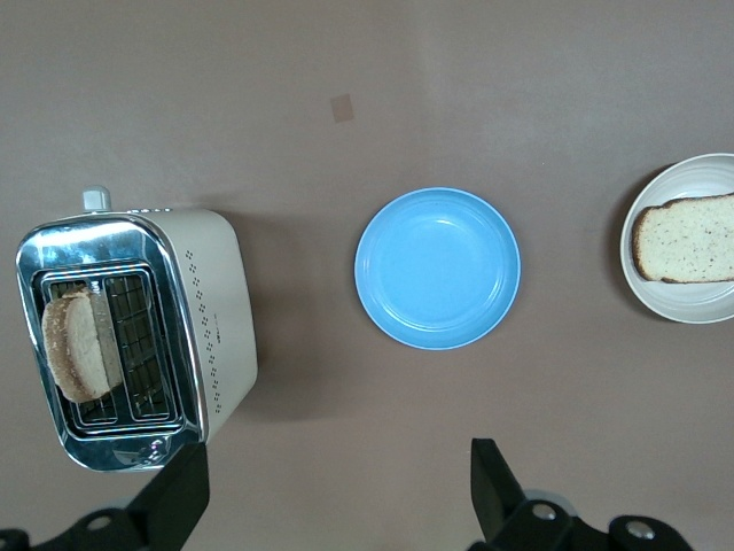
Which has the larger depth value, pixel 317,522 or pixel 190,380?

pixel 317,522

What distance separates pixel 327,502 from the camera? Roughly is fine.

630 mm

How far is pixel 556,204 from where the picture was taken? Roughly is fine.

540 mm

